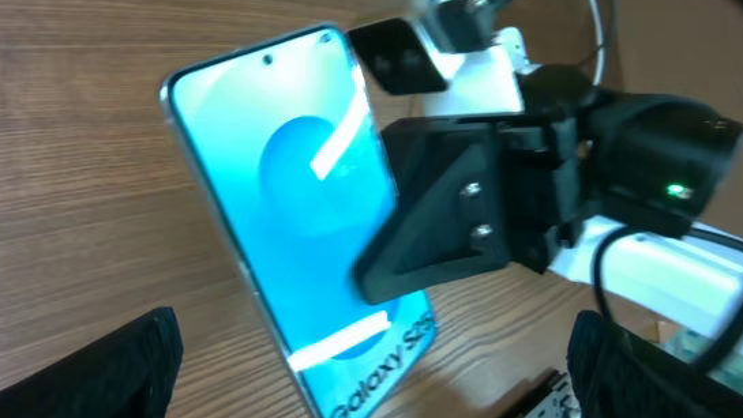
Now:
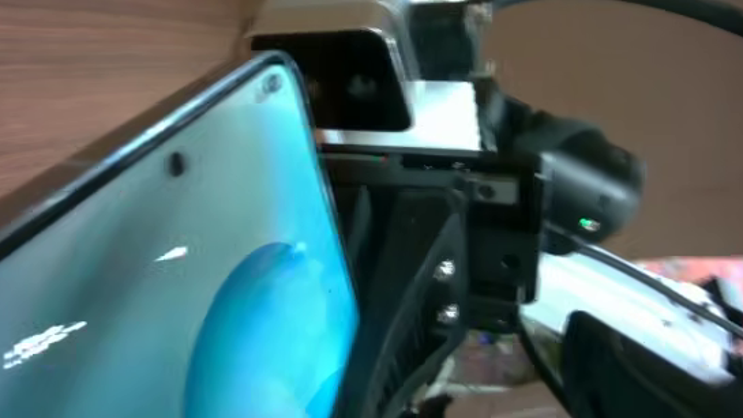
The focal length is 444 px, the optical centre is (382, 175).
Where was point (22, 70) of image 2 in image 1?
hidden
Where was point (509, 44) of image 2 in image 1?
[735, 56]
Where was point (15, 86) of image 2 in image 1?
hidden
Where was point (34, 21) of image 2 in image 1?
[288, 13]
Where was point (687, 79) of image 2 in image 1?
out of view
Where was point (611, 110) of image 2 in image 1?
out of view
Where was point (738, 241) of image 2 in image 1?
out of view
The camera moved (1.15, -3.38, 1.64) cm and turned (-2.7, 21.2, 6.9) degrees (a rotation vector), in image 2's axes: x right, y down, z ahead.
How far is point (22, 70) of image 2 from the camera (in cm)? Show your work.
In image 1: hidden, so can't triangulate
Estimated depth ≈ 31.0 cm
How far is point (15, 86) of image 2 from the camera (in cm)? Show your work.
In image 1: hidden, so can't triangulate
Estimated depth ≈ 30.5 cm
